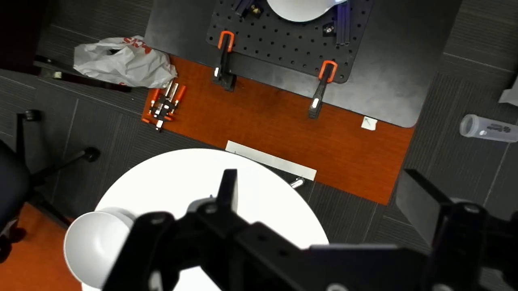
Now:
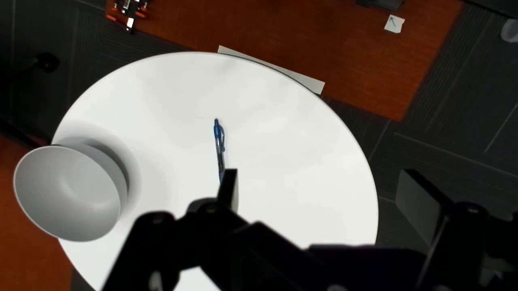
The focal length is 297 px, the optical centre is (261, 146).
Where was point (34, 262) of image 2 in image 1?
out of view
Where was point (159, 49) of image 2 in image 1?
[180, 144]
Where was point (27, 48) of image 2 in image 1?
[78, 143]
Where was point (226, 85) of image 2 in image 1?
[217, 170]
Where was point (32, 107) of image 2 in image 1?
[71, 191]
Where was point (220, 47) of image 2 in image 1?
[229, 141]
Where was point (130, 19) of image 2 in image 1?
[160, 121]
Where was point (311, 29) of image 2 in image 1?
[302, 128]
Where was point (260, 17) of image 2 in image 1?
[261, 119]
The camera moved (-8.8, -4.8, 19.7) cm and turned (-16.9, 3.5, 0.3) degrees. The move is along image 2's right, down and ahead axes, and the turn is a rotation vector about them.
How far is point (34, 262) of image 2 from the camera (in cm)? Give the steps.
In image 1: out of view, so can't triangulate
Estimated depth ≈ 176.5 cm
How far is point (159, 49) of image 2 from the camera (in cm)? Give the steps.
In image 1: (180, 144)
Lens distortion: small
Corrected for the turn = (180, 144) rotated by (16.9, -3.5, -0.3) degrees = (155, 53)
Disparity in x = 155 − 159 = -4 px, too small to triangulate
Estimated depth ≈ 127.6 cm
